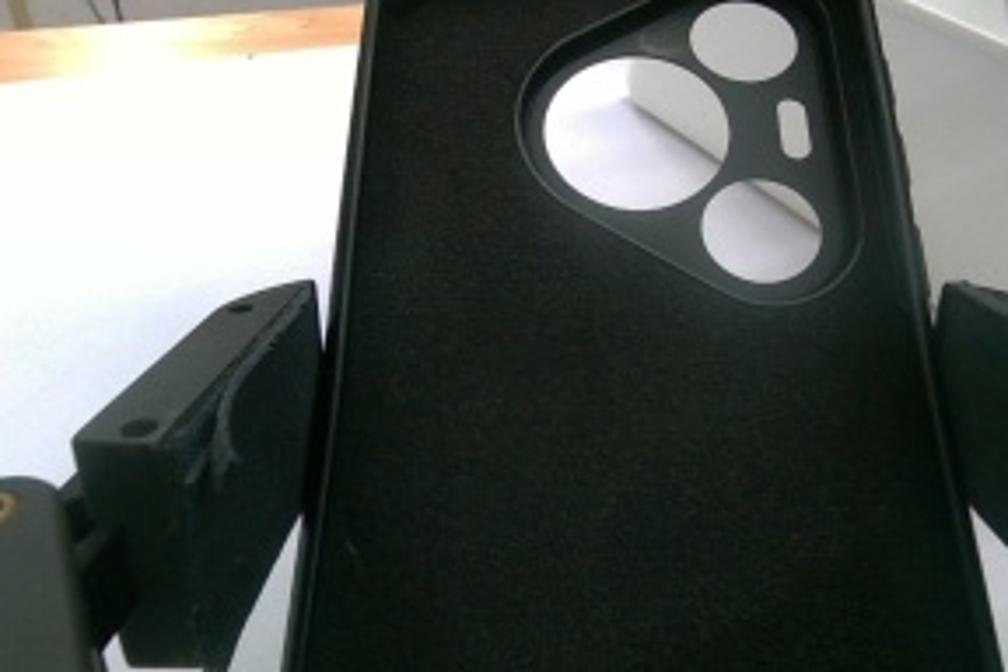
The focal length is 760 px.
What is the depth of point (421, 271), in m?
0.098
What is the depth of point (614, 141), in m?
0.345
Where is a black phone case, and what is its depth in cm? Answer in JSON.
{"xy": [642, 540], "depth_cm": 8.3}
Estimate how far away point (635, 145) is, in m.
0.344
